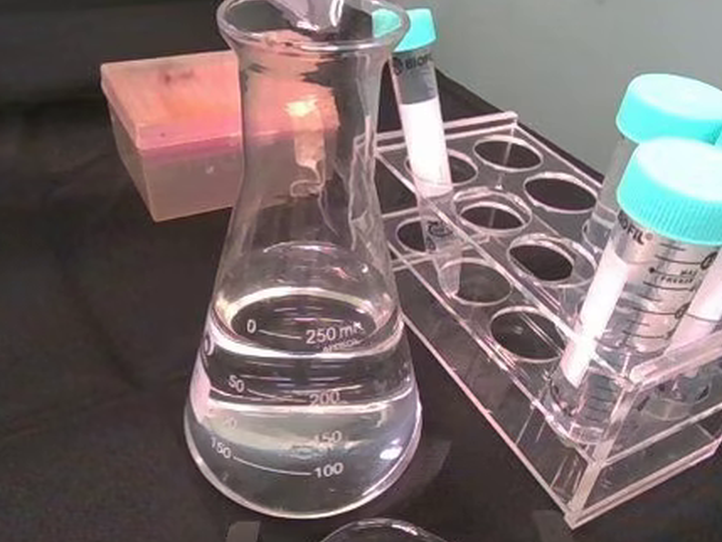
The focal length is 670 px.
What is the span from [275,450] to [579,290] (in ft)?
0.36

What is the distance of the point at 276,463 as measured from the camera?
201 millimetres

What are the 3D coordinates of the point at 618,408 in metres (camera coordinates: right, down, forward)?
(0.075, 0.040, 0.189)

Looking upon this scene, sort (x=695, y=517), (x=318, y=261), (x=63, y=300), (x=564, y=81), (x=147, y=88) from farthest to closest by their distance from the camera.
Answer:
(x=564, y=81), (x=147, y=88), (x=63, y=300), (x=695, y=517), (x=318, y=261)

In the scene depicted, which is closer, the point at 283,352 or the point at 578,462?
the point at 283,352

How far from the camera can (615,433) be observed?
0.638 ft

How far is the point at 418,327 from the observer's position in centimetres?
29.4

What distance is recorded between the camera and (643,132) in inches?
8.08

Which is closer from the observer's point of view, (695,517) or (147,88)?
(695,517)

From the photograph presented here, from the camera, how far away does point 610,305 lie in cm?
19.3

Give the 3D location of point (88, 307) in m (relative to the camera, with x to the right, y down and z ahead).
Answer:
(-0.120, 0.016, 0.291)

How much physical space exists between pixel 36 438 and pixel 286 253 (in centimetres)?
12.8

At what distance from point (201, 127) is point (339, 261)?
181 mm

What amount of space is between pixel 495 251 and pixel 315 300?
7.5 centimetres

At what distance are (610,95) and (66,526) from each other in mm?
691

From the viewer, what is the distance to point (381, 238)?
0.20m

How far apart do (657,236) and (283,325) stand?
0.10 m

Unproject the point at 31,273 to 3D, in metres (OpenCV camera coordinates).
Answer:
(-0.152, 0.001, 0.306)

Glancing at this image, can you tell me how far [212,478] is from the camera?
0.22 metres

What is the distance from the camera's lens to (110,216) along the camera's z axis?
1.141 feet

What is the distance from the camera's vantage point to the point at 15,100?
0.44 metres

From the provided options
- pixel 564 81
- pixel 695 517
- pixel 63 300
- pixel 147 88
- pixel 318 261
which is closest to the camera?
pixel 318 261

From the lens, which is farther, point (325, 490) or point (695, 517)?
point (695, 517)
